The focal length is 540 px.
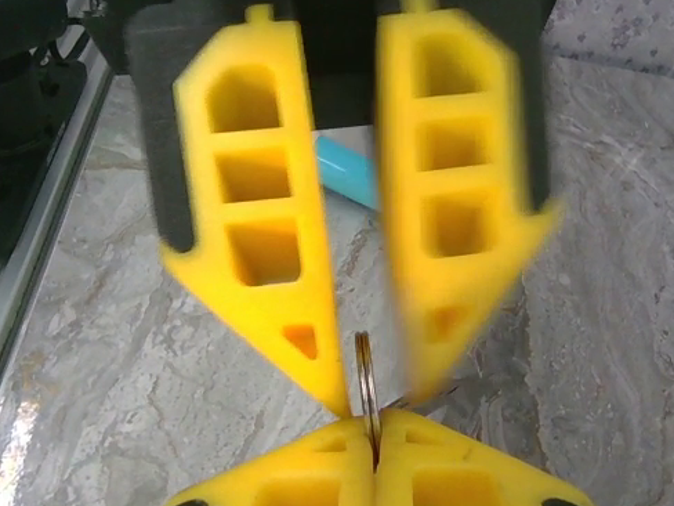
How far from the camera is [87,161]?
39.6 cm

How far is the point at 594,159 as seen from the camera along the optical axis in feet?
1.735

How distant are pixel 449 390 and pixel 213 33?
292 millimetres

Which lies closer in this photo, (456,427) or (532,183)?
(532,183)

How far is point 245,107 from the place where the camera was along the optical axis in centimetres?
8.9

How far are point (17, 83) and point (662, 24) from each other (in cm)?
74.3

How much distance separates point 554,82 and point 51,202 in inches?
21.19

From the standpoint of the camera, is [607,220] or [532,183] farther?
[607,220]

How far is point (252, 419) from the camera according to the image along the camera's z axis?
0.988 ft

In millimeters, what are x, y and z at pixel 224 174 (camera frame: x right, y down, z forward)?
(-18, -12, 85)

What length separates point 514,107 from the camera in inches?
3.27

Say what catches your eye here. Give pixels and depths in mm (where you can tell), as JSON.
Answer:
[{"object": "keyring", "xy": [365, 379]}, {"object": "turquoise stick", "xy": [347, 174], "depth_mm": 398}]

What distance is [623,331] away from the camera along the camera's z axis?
391 mm

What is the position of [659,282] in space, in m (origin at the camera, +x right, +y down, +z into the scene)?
(0.269, 0.025, 0.433)

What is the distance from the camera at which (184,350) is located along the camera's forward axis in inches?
12.56

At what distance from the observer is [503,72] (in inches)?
3.25

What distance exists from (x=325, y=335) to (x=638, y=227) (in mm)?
481

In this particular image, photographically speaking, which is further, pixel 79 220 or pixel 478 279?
pixel 79 220
